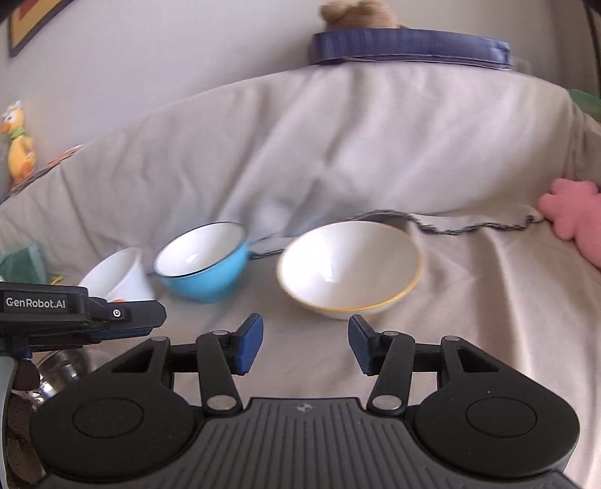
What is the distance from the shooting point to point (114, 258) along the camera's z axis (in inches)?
15.61

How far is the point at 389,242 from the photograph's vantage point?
0.32 metres

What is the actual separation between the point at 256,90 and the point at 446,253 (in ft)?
1.22

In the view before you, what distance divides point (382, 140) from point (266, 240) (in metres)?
0.25

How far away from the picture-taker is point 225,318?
1.123ft

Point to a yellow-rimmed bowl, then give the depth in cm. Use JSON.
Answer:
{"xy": [351, 269], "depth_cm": 34.5}

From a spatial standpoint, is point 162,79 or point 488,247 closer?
point 488,247

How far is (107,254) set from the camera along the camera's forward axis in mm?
516

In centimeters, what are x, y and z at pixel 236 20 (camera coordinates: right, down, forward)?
(-16.0, -54.1, 47.4)

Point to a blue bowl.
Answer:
(205, 263)

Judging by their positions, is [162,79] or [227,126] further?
[162,79]

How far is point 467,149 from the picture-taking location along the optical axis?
0.40 m

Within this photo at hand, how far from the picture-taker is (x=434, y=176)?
419 mm

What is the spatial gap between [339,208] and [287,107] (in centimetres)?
17.5

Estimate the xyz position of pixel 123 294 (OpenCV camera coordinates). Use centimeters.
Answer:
(-24.8, 5.8, 32.2)

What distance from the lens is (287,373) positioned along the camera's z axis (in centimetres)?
26.2

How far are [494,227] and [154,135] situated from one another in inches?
23.08

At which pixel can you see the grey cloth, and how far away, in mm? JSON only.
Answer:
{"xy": [450, 301], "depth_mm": 293}

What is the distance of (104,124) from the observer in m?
0.58

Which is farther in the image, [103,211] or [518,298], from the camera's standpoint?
[103,211]
